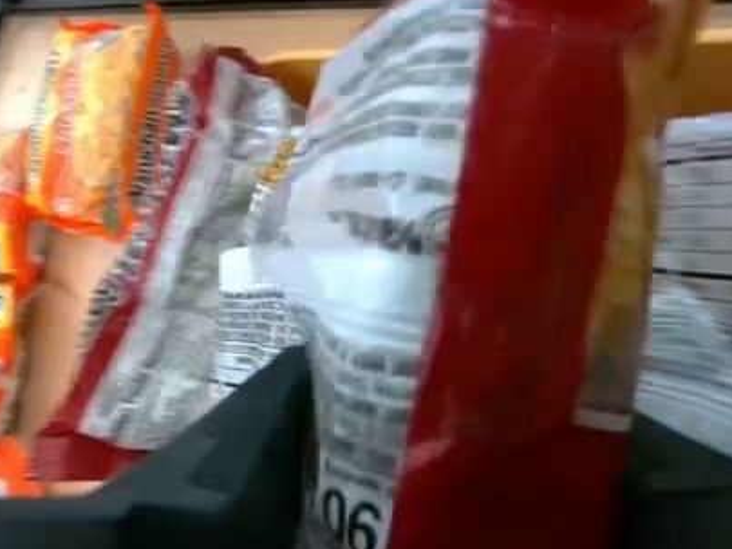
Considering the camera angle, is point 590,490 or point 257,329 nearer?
point 590,490

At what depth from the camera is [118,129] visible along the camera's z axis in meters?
0.32

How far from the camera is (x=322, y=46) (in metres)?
0.30

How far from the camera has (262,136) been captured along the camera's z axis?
0.17 meters

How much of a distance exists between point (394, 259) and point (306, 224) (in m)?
0.02

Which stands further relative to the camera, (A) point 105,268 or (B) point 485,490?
(A) point 105,268

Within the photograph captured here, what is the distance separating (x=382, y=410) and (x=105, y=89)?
32.2 centimetres

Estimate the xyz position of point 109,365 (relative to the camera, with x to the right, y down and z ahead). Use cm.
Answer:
(-7.9, 2.8, 17.7)

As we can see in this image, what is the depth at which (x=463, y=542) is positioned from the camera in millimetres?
62

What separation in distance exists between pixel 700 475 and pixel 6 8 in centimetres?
61.4

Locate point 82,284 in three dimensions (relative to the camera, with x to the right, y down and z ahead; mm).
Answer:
(-179, 6, 361)

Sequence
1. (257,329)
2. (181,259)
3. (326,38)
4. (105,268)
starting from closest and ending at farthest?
(257,329)
(181,259)
(326,38)
(105,268)

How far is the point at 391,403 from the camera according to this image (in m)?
0.07

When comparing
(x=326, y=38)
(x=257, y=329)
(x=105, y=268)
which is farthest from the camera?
(x=105, y=268)

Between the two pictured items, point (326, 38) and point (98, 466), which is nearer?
point (98, 466)

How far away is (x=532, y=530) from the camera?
0.204ft

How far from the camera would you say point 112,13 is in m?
0.42

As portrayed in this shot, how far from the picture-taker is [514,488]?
2.41 inches

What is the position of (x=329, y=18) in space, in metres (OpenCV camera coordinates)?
(-0.019, -0.131, 0.301)

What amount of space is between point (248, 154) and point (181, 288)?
4.5 centimetres

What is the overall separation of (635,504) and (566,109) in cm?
4.1

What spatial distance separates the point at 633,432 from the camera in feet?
0.24

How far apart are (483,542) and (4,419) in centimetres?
37.3
